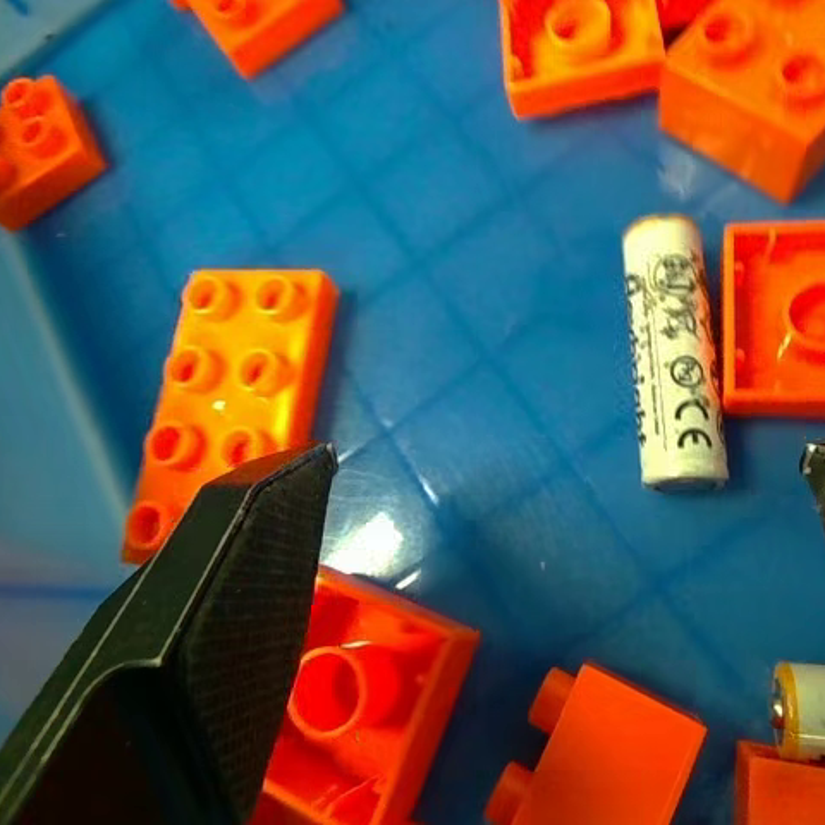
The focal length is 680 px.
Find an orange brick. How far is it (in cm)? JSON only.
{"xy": [772, 81], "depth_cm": 12.6}
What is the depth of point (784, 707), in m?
0.101
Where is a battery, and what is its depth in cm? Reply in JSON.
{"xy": [676, 382], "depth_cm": 11.8}
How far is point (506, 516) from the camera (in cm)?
12.9
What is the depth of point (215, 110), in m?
0.180
